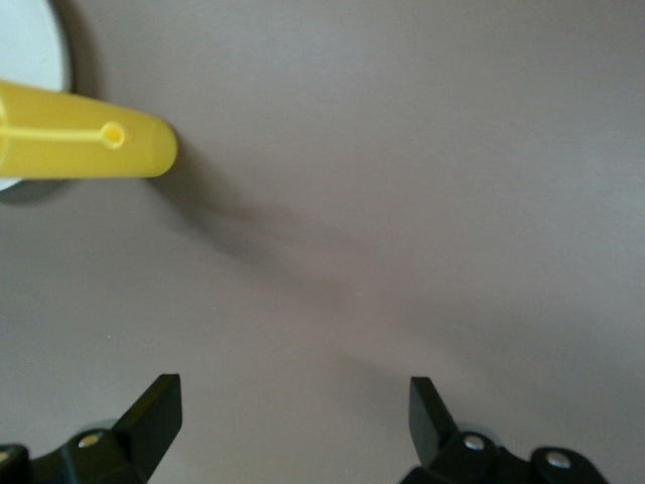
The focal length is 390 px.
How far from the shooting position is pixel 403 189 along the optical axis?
27.5cm

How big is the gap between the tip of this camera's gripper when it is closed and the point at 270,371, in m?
0.167

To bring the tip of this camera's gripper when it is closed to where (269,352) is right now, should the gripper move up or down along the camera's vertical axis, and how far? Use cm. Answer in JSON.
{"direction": "down", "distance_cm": 2.9}

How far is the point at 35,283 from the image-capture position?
35.1cm

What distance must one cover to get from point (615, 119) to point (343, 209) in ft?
0.602

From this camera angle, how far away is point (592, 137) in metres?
0.249

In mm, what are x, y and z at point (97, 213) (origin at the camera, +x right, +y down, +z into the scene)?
(-191, -26, 325)

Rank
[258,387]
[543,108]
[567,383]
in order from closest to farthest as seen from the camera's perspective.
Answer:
[543,108] < [567,383] < [258,387]

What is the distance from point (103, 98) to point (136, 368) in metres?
0.231

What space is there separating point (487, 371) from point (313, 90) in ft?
0.792

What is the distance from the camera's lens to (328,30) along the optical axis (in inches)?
10.44

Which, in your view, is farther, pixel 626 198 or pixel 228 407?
pixel 228 407

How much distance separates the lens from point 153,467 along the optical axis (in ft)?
0.421

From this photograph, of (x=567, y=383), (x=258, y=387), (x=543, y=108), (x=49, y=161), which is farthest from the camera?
(x=258, y=387)

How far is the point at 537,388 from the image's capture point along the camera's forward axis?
28.5cm

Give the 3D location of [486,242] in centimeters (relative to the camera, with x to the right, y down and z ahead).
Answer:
(11.3, -0.1, 27.2)

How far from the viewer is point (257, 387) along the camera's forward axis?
1.072 ft

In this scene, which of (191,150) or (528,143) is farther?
(191,150)

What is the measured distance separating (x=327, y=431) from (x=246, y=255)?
160mm

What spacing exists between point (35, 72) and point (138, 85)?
0.278ft

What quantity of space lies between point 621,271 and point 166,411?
287 millimetres

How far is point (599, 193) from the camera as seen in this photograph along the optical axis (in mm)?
254

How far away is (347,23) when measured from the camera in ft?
0.860

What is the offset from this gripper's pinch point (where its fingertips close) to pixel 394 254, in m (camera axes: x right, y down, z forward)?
(0.062, -0.052, 0.121)

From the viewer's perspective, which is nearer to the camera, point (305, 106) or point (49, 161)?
point (49, 161)

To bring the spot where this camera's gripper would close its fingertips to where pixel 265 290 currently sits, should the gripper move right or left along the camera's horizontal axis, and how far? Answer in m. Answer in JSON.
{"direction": "left", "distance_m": 0.036}

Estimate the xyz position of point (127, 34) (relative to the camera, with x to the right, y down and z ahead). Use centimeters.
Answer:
(-14.9, -15.8, 29.2)
